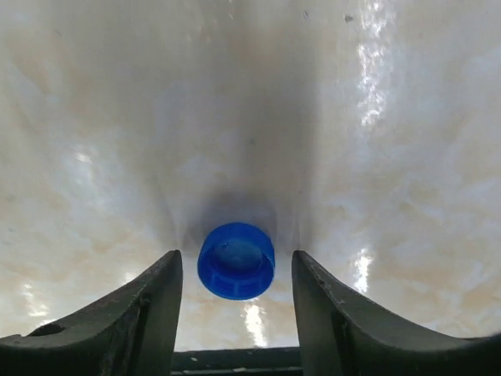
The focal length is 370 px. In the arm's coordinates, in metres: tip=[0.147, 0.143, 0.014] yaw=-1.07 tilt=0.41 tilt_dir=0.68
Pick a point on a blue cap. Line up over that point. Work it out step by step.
Blue cap: at (235, 262)
Spot straight below the gripper: (237, 258)
Offset right in the picture ~ 0.000 m
Offset up in the picture ~ -0.001 m
Picture right, in the arm's axes = (cos(yaw), sin(yaw)) = (cos(-1.07), sin(-1.07)) = (0.480, -0.877)
Picture up, in the arm's axes = (-sin(yaw), cos(yaw)) = (0.877, 0.480)
Move = offset right * picture right + offset up * picture up = 0.000 * (0.480, -0.877) + (-0.001) * (0.877, 0.480) = (-0.001, 0.000) m
Goal = tip + move = (0.147, 0.143) + (-0.001, 0.000) = (0.146, 0.143) m
Length of the move = sqrt((-0.001)**2 + 0.000**2) = 0.001 m
Lined up to begin with (within 0.02 m)? 0.001 < 0.02, so yes
